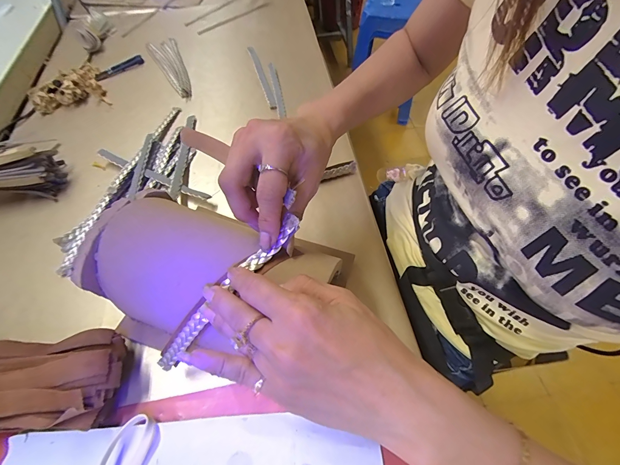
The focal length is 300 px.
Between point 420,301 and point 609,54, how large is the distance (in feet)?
0.89

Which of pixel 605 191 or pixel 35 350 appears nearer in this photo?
pixel 605 191

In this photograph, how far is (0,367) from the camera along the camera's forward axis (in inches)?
10.04

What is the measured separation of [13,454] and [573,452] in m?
1.20

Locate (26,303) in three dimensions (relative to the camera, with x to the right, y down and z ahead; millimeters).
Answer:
(-325, 81, 346)

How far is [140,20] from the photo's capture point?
25.82 inches

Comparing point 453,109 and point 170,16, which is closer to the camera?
point 453,109

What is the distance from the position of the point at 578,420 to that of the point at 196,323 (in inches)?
47.30

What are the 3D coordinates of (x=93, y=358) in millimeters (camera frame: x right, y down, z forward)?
(-184, 107, 257)

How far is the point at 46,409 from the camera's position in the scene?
0.792 ft

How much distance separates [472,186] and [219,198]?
299mm

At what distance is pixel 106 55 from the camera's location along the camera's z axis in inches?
23.36

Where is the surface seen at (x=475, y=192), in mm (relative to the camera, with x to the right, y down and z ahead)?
(118, -28, 215)

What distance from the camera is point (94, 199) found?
0.41 meters

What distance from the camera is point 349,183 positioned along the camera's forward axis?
41.2 cm

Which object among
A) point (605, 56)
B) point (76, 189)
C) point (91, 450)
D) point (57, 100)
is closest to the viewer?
point (605, 56)

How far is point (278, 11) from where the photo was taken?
2.132ft

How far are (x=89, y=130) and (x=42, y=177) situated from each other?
133 mm

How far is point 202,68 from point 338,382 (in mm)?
590

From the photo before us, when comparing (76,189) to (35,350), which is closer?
(35,350)

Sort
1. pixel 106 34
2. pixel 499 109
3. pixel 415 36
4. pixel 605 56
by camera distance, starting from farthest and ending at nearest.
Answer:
pixel 106 34 → pixel 415 36 → pixel 499 109 → pixel 605 56

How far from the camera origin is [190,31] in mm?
621

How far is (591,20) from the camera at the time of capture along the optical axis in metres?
0.15
